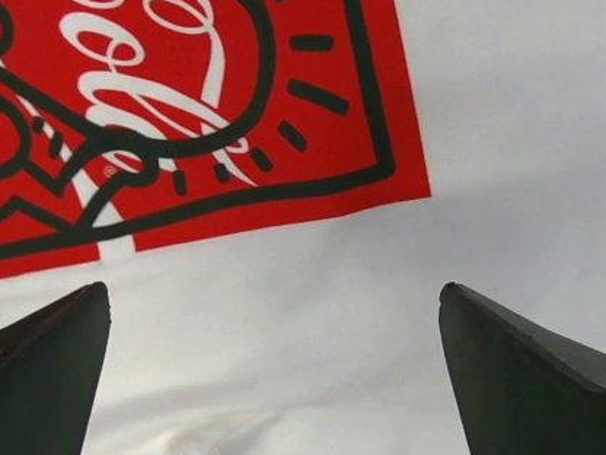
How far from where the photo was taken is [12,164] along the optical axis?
0.263 meters

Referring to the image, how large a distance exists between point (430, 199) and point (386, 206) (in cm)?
1.7

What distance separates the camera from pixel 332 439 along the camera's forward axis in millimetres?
261

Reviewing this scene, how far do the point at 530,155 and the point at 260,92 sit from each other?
0.342 ft

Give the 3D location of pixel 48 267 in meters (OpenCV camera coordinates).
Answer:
(-0.124, 0.020, 0.274)

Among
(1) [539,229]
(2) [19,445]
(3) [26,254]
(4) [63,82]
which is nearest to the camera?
(2) [19,445]

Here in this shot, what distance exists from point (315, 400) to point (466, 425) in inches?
5.30

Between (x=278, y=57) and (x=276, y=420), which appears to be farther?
(x=276, y=420)

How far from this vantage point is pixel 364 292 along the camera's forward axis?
0.782ft

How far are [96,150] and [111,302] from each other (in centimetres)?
7.2

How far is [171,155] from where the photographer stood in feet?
0.798

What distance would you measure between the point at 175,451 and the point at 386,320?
132mm

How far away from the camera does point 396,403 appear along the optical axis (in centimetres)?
24.8

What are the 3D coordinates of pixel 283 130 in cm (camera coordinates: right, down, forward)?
(-0.8, -3.9, 22.9)

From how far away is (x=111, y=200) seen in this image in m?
0.256

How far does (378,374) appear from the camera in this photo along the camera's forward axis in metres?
0.247

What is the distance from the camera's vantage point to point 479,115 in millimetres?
210

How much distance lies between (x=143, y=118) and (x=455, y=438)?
190 millimetres

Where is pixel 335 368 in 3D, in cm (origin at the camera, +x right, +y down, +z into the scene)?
(1.4, 6.1, 25.1)

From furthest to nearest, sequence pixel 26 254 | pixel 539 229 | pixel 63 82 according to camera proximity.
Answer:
pixel 26 254, pixel 63 82, pixel 539 229

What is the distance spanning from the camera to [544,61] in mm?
200

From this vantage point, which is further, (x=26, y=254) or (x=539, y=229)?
(x=26, y=254)

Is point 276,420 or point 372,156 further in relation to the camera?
point 276,420
